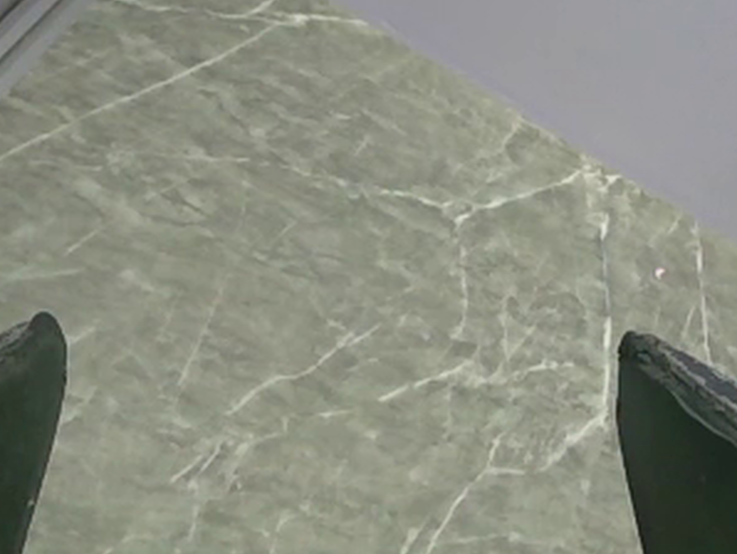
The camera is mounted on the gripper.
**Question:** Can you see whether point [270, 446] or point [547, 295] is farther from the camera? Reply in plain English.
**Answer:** Looking at point [270, 446] and point [547, 295], the one further back is point [547, 295].

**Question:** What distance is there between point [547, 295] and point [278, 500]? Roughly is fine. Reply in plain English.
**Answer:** Straight-line distance, point [547, 295] to point [278, 500]: 11 in.

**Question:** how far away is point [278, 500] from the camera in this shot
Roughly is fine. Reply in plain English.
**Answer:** The image puts point [278, 500] at a depth of 22 in.

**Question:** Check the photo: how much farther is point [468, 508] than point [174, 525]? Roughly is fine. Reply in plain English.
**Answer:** The additional distance from the camera to point [468, 508], beyond point [174, 525], is 3 in.

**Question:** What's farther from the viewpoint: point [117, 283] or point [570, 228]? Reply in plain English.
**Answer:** Between point [117, 283] and point [570, 228], the object deeper in the scene is point [570, 228].

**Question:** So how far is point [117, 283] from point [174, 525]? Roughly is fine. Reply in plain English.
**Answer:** Point [174, 525] lies at a distance from point [117, 283] of about 6 in.

